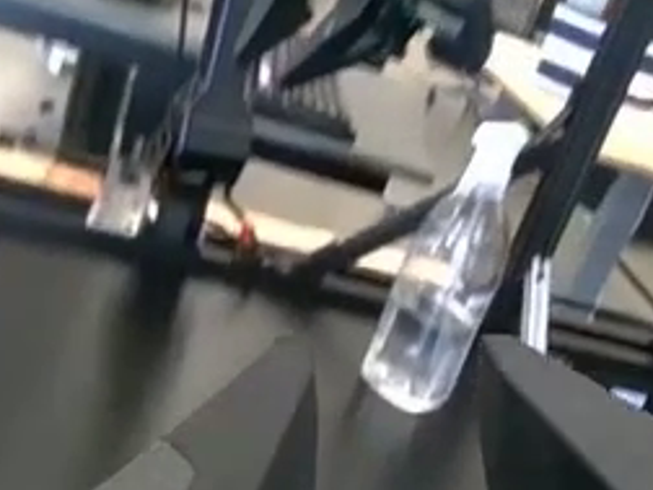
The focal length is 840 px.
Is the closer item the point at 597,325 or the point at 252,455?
the point at 252,455

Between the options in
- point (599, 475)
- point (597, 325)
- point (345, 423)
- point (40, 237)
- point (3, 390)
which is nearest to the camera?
point (599, 475)

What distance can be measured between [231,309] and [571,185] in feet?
1.174

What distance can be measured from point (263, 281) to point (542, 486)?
785 millimetres

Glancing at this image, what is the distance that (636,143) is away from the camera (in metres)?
2.242

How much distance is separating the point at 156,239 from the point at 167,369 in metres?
0.200

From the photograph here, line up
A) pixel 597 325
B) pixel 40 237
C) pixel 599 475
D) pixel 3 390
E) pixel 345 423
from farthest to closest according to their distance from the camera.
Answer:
pixel 597 325, pixel 40 237, pixel 345 423, pixel 3 390, pixel 599 475

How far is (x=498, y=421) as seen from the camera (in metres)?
0.094

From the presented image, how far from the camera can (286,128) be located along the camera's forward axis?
46.16 inches

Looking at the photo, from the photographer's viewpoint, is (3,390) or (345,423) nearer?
(3,390)

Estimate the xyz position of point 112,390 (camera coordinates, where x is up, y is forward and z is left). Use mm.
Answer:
(-108, 627, 159)

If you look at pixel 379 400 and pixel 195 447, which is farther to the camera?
pixel 379 400

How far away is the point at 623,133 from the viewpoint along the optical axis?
7.474 ft

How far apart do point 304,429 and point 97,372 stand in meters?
0.588

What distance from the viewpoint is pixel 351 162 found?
117.4 centimetres

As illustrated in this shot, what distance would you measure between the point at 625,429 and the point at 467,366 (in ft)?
2.543

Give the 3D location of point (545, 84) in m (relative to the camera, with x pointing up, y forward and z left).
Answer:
(0.534, 2.775, -0.726)

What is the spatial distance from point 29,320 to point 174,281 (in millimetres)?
165

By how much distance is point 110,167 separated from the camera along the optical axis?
0.952 metres

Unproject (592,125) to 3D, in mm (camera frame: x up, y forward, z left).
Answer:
(115, 805, -255)

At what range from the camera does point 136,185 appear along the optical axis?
92.7 centimetres

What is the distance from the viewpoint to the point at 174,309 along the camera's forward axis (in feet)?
2.499

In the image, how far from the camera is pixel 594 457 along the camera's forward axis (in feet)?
0.236
